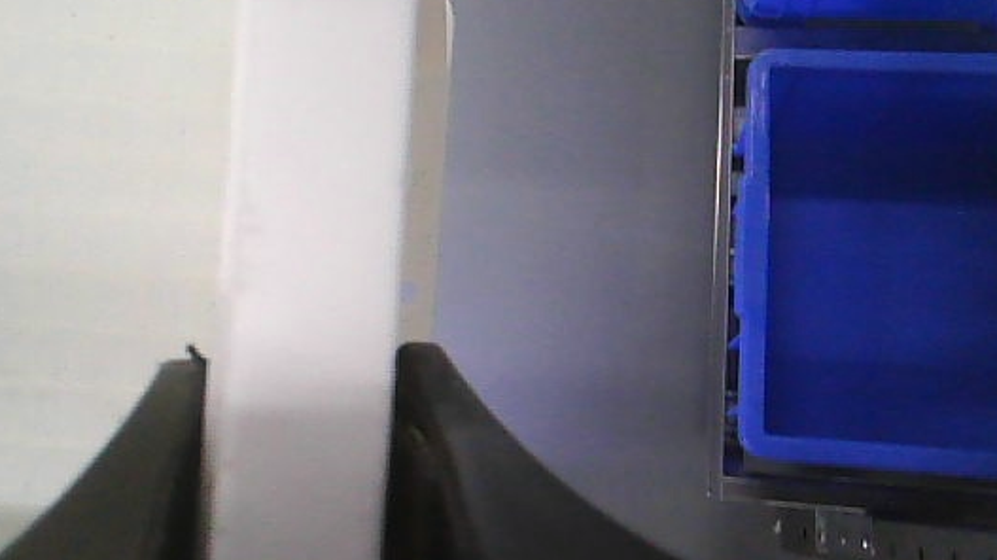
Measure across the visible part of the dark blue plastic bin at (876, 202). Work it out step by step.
Physical span ≈ 31.9 cm
Opposite edges: (876, 53), (876, 468)
Span in the image = 468 − 53 = 415 px
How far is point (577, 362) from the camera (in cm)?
96.0
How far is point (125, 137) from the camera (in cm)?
31.0
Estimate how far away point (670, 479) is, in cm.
92.8
